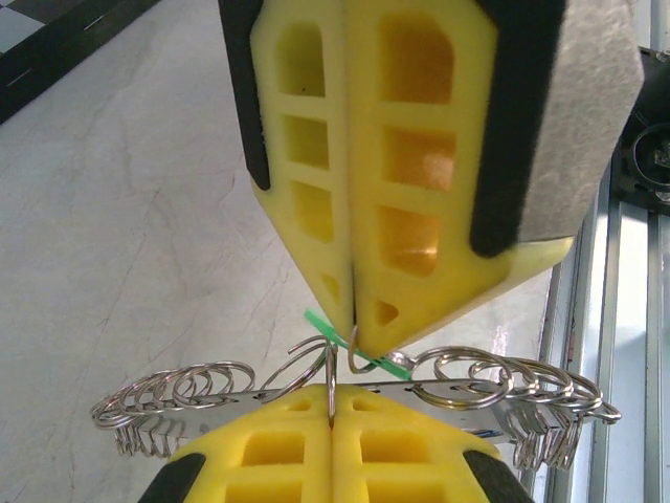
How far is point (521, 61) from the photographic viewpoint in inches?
1.52

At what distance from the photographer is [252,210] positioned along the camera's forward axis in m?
0.29

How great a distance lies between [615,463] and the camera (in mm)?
228

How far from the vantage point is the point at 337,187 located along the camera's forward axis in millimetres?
63

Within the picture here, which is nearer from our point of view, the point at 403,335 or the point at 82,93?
the point at 403,335

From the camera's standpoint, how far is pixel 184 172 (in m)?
0.30

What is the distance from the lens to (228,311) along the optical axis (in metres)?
0.26

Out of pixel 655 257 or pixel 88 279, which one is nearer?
pixel 88 279

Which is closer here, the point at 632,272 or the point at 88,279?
the point at 88,279

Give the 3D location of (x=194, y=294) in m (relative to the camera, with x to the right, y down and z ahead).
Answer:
(-0.085, 0.026, 0.259)

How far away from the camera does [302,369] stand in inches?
9.51

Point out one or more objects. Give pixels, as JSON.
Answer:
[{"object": "keyring", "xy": [221, 398]}, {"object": "green key", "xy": [319, 324]}]

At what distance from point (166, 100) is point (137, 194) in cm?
9.6

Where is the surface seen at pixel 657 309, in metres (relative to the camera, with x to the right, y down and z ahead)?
(0.223, 0.038, 0.276)

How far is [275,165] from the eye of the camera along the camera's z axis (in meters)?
0.07

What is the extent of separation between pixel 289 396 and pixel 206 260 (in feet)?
0.67

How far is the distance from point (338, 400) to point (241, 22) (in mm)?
68

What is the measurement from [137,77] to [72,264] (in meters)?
0.18
